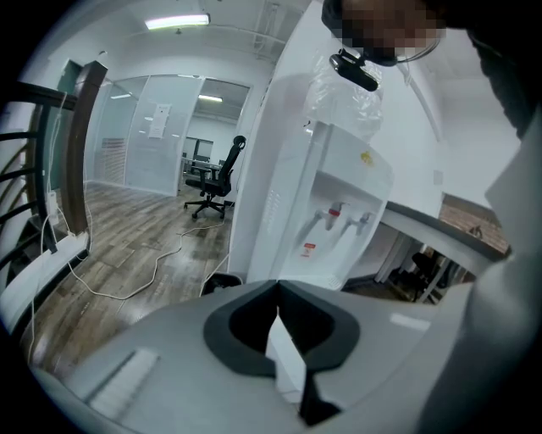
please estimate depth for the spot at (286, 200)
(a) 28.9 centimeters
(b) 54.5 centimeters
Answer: a
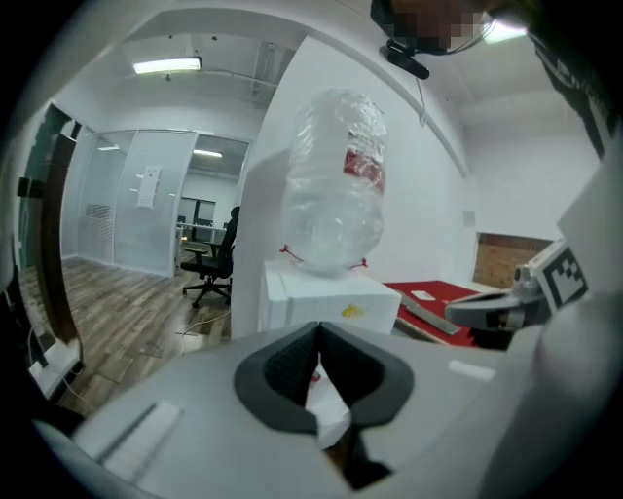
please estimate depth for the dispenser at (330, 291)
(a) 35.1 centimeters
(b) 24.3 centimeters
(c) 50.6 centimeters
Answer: b
